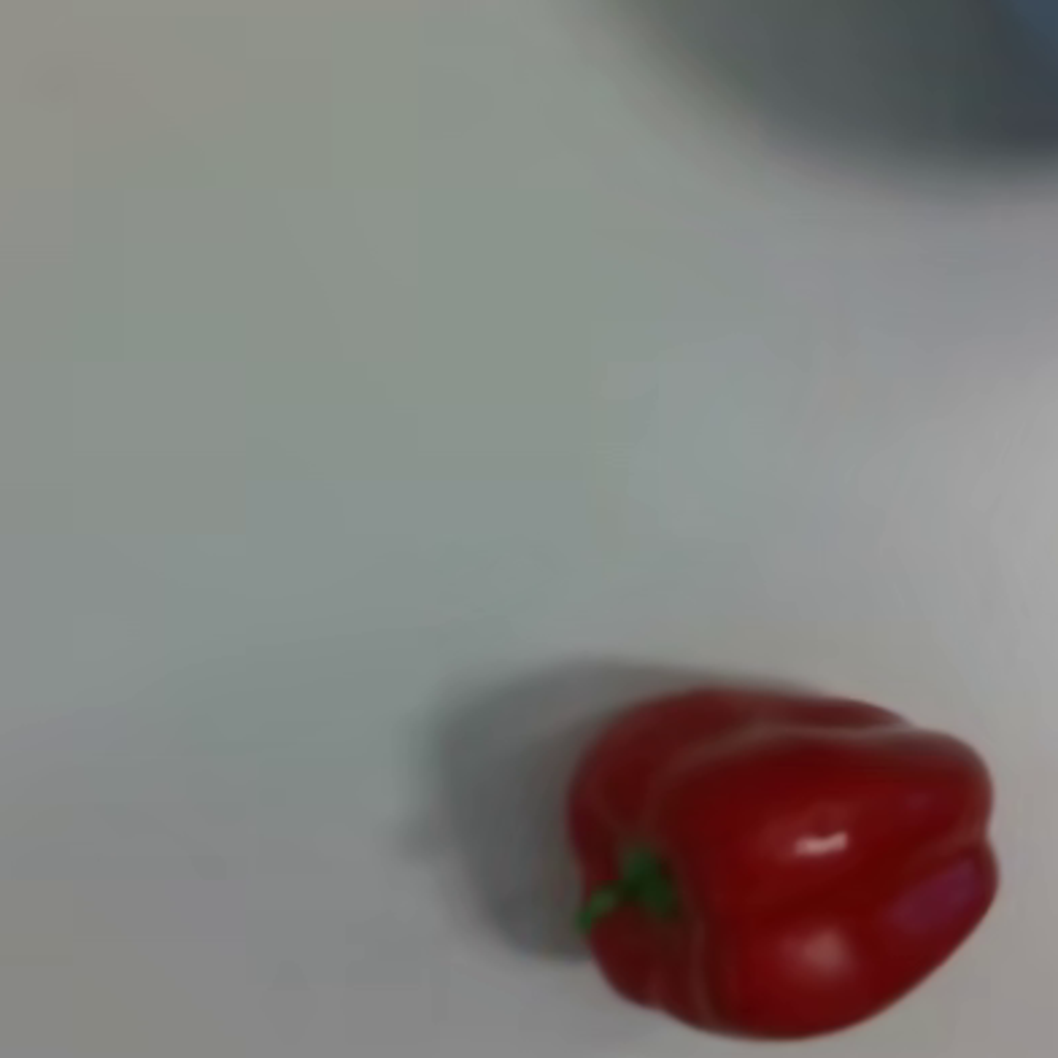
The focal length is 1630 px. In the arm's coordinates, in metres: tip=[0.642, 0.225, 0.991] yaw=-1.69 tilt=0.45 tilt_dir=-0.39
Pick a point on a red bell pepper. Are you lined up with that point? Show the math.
Red bell pepper: pixel (784, 856)
Where the gripper would land: (304, 665)
Error right in the picture ~ 0.087 m
Error up in the picture ~ -0.033 m
Picture right, in the arm's axes = (cos(yaw), sin(yaw)) = (cos(-1.69), sin(-1.69)) = (-0.119, -0.993)
Picture up, in the arm's axes = (-sin(yaw), cos(yaw)) = (0.993, -0.119)
Move = error right * picture right + error up * picture up = 0.087 * (-0.119, -0.993) + (-0.033) * (0.993, -0.119) = (-0.043, -0.082) m
Target = tip + move = (0.642, 0.225) + (-0.043, -0.082) = (0.599, 0.143) m
Length of the move = sqrt((-0.043)**2 + (-0.082)**2) = 0.093 m
Lined up (within 0.02 m)? 0.093 >= 0.02, so no
